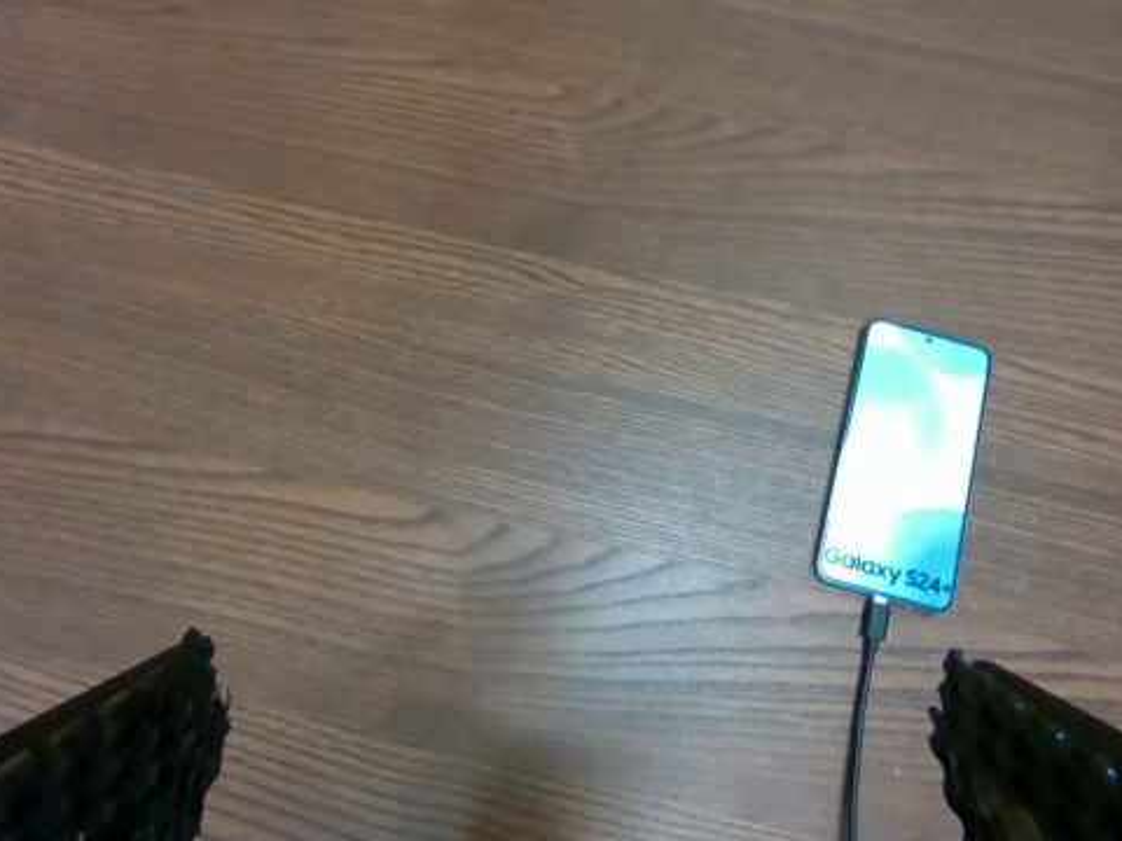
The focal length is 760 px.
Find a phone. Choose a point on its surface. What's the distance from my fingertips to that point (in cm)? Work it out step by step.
Where the fingertips would meet: at (579, 691), depth: about 9.5 cm
Phone: at (915, 416), depth: about 43.4 cm
Forward = object depth - fingertip depth = 43.4 - 9.5 = 33.9 cm
Right of the fingertips: about 18.9 cm
Down from the fingertips: about -3.7 cm
Distance = sqrt(forward^2 + right^2 + down^2) = sqrt(33.9^2 + 18.9^2 + (-3.7)^2) = 39.0 cm
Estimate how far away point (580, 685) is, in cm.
39.7
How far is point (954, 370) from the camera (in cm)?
44.0
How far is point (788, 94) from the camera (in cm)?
49.6
